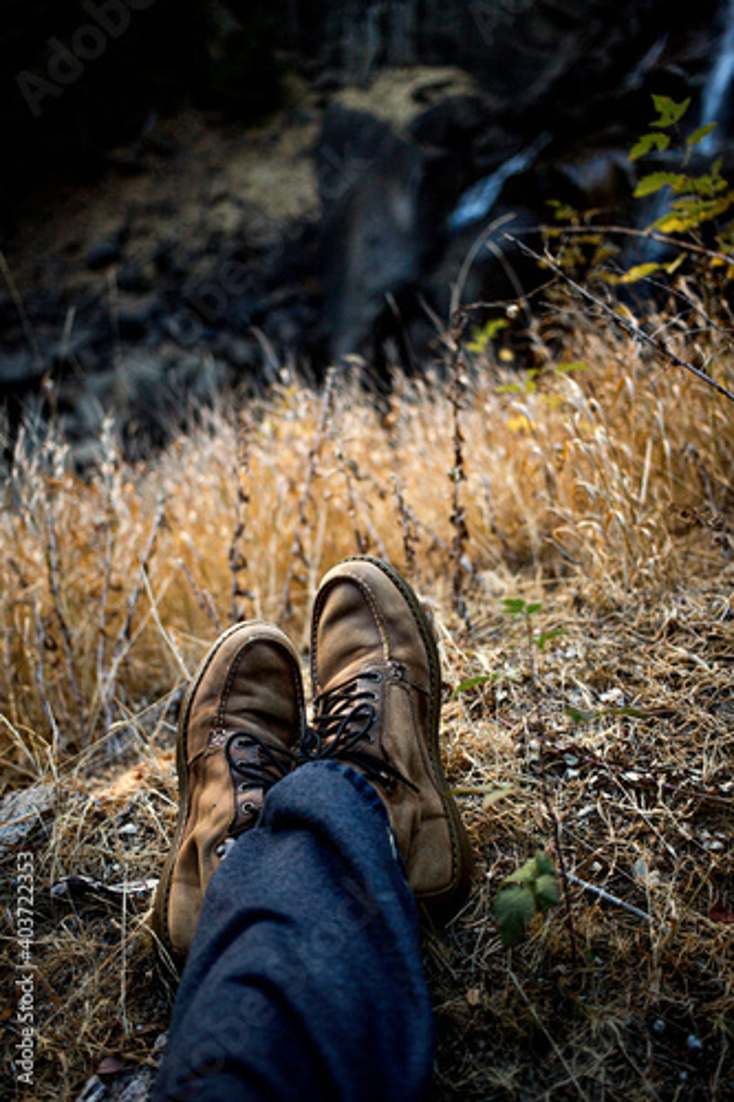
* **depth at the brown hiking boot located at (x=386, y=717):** 52 centimeters
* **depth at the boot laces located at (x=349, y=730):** 52 centimeters
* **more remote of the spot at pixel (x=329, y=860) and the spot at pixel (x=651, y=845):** the spot at pixel (x=651, y=845)
